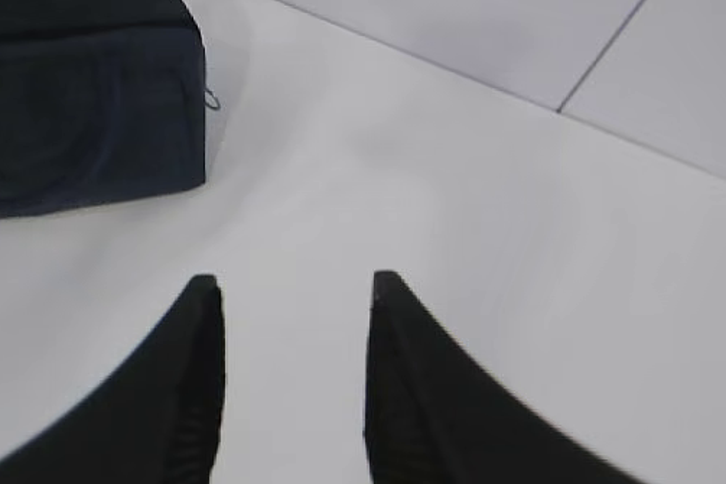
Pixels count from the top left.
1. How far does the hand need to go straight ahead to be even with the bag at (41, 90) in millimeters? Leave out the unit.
387
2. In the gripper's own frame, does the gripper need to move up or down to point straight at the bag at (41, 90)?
down
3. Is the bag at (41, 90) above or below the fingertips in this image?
above
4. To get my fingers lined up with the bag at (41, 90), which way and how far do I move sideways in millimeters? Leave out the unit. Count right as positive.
-170
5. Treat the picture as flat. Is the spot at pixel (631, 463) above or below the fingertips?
below
